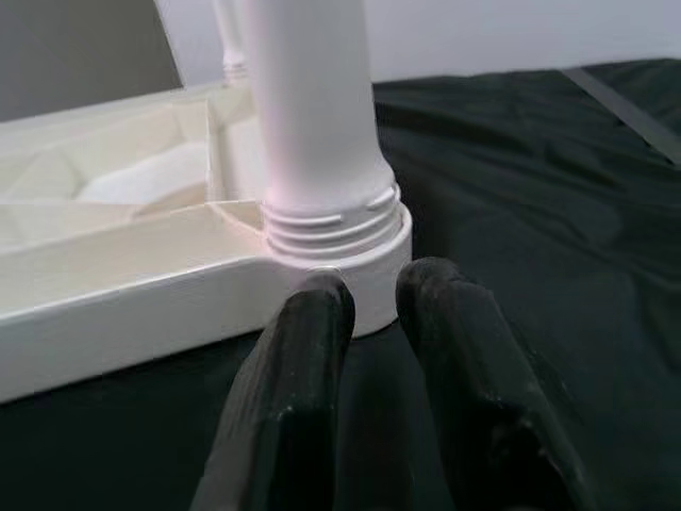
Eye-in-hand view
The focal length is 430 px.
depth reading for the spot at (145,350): 16.0 centimetres
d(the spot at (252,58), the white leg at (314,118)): 2.3 centimetres
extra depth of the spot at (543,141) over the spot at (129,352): 12.5 centimetres
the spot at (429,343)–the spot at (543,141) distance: 25.6 centimetres
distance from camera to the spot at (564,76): 41.4 centimetres
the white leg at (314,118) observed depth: 12.1 centimetres
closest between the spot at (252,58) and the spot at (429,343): the spot at (429,343)
